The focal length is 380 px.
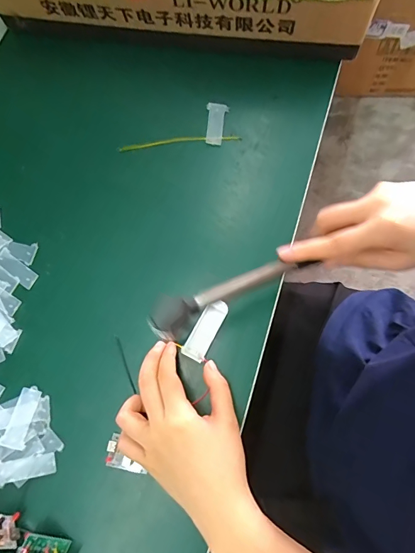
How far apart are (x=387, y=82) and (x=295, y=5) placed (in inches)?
41.38

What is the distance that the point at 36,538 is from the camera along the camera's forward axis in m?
0.294

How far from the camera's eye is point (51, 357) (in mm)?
347

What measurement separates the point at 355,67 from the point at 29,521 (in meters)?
1.331

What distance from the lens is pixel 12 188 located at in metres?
0.398

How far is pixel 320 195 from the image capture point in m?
1.194

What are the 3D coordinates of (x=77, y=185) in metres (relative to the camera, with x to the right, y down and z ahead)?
(-0.133, -0.094, 0.392)

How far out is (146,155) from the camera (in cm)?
39.8

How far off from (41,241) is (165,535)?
0.285 m

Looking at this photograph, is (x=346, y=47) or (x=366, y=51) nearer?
(x=346, y=47)

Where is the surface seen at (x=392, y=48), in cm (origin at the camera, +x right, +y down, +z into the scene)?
(53.8, -66.3, 111.3)

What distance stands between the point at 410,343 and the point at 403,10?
1.031 metres

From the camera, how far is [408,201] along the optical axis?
11.57 inches

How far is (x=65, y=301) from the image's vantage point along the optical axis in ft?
1.186

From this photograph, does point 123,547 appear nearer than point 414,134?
Yes

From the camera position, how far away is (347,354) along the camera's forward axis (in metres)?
0.429

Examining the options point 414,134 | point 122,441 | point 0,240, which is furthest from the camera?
point 414,134

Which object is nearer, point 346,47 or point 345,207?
point 345,207

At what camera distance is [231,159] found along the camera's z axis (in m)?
0.399

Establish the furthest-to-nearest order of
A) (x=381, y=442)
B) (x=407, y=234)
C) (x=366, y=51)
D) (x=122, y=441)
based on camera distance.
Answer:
(x=366, y=51) → (x=381, y=442) → (x=122, y=441) → (x=407, y=234)

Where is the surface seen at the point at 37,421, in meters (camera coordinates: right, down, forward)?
(-0.146, 0.125, 0.329)

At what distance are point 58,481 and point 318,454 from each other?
27.2 cm

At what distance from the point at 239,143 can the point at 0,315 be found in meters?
0.291
